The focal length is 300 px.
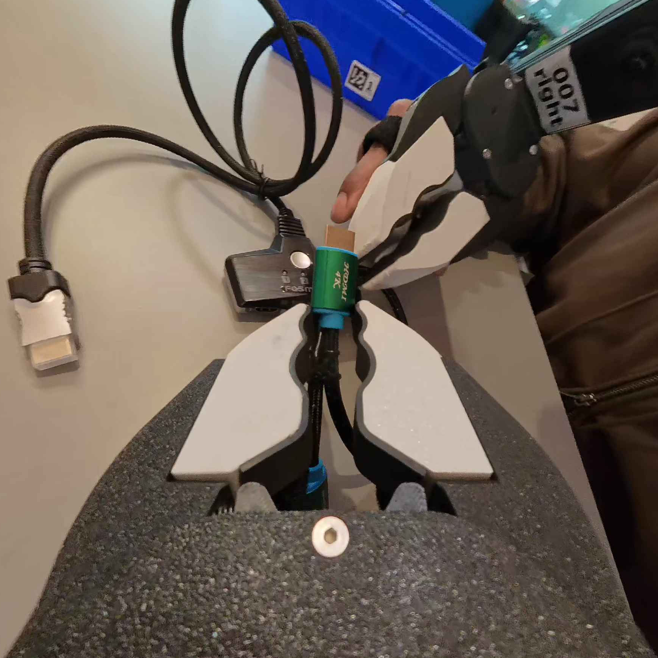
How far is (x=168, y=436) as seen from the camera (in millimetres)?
71

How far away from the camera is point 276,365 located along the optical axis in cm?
9.1

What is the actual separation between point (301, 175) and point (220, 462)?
201mm

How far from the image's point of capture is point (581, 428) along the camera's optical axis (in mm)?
275

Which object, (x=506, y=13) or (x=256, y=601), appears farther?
(x=506, y=13)

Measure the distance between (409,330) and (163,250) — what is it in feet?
0.571

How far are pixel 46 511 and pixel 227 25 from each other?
0.533 m

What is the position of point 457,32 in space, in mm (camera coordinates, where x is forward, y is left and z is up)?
(474, -201, 463)

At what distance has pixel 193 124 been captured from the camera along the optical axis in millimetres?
275

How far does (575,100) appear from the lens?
157 millimetres

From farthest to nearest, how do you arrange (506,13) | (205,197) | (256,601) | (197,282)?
(506,13) > (205,197) > (197,282) > (256,601)

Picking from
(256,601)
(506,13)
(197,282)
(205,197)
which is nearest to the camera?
(256,601)

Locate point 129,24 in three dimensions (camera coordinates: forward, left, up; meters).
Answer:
(0.309, 0.199, 0.304)

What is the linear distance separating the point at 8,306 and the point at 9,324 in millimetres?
11

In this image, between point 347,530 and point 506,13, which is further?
point 506,13

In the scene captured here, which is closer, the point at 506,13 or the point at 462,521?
the point at 462,521

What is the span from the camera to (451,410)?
0.076 meters

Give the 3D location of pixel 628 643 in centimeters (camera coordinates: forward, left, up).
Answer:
(4.1, -4.2, -4.4)

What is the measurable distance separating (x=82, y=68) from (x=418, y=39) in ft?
1.119

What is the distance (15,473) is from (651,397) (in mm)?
400

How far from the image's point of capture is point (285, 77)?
387 millimetres

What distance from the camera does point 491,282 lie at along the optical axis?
0.339 m

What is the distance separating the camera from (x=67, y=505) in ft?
0.415
